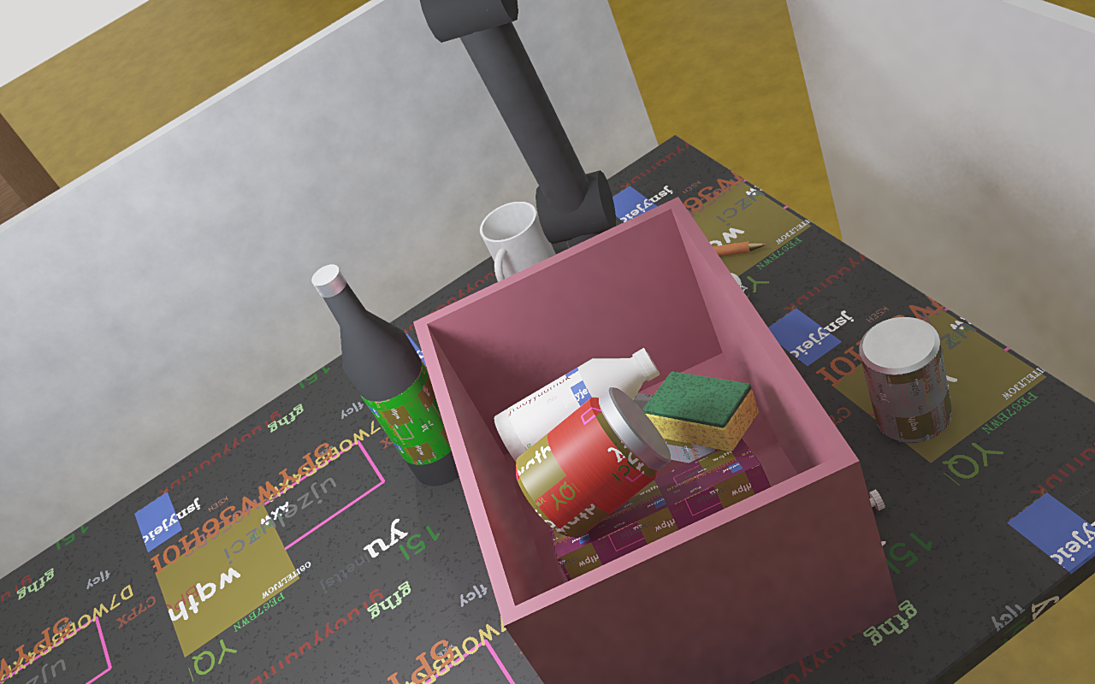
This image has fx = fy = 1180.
For this image, is the spot at pixel (890, 53) less than 3 ft away from the camera? Reply YES or NO.
NO
For this image, is the jar located at (591, 462) less than 1.4 ft away from the camera? Reply YES or NO.
NO
For this image, is the can located at (906, 379) less than 7 ft away from the camera? Reply YES or NO.
YES
For this image, is the mug located at (519, 245) less than 2.6 ft away from the camera? Reply YES or NO.
NO
For this image, is the sponge located at (702, 410) less than 1.4 ft away from the camera? Reply YES or NO.
NO
